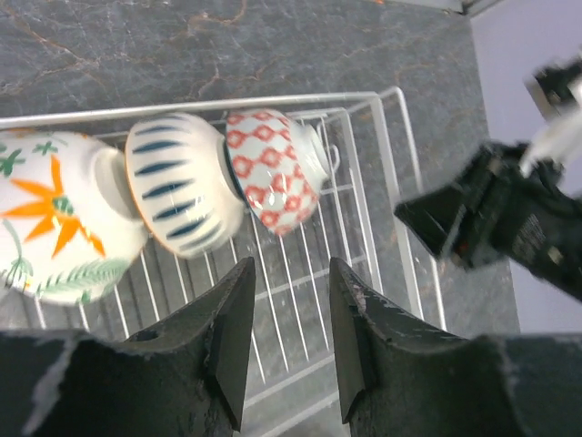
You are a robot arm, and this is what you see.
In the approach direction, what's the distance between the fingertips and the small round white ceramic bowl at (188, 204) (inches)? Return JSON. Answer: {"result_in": 3.0}
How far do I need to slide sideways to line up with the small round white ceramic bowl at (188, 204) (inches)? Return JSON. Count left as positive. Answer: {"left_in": 2.7}
